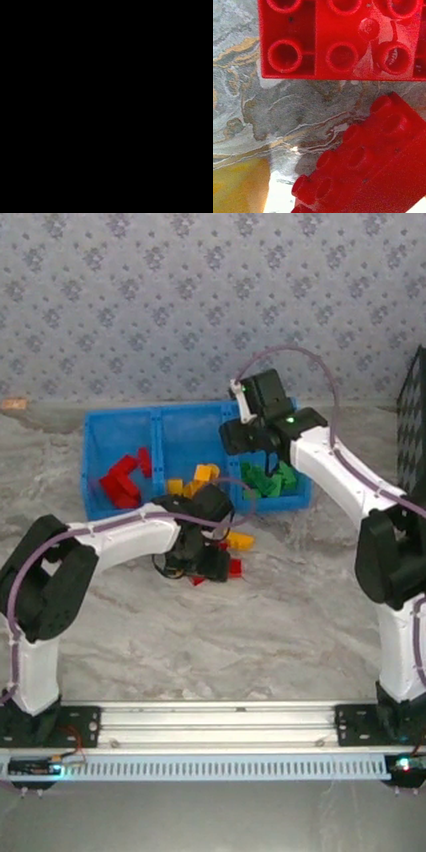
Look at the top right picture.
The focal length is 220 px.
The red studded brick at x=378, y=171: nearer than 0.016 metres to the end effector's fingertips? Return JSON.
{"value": false}
